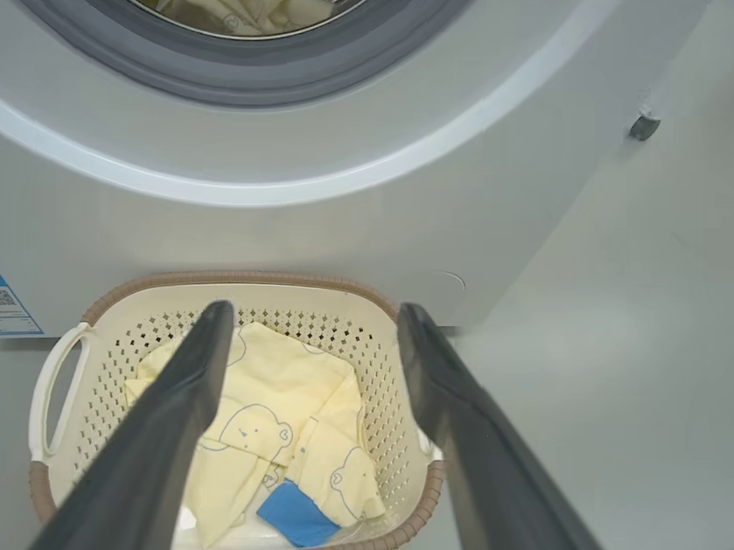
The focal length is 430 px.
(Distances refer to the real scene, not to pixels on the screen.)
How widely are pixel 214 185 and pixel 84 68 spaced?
11.8 cm

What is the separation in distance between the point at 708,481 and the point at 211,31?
2.328ft

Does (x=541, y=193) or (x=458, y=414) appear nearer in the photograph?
(x=458, y=414)

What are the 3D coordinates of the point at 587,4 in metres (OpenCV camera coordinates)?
(0.140, -0.173, 0.287)

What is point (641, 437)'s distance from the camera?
1.795 feet

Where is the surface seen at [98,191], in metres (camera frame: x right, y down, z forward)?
(-0.205, -0.065, 0.303)

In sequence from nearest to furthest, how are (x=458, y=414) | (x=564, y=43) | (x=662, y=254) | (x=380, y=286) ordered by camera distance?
(x=458, y=414)
(x=564, y=43)
(x=380, y=286)
(x=662, y=254)

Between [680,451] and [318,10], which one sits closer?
[318,10]

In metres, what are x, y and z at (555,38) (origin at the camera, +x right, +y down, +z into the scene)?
(0.125, -0.159, 0.302)

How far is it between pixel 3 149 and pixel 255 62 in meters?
0.185

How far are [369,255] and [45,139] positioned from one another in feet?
0.921

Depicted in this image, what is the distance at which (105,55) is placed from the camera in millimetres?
252

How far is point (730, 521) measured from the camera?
0.497 m

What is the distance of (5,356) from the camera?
1.427 ft

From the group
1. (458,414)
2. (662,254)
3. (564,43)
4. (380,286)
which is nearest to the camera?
(458,414)

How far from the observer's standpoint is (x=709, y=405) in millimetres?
601

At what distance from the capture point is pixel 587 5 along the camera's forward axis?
0.287m

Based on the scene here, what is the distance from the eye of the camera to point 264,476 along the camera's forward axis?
40.5 cm

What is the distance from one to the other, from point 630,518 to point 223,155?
55.0 centimetres

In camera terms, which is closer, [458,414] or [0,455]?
[458,414]

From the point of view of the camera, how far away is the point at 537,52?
308mm

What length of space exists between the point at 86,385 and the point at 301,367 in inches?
8.35

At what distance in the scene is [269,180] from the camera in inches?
13.72
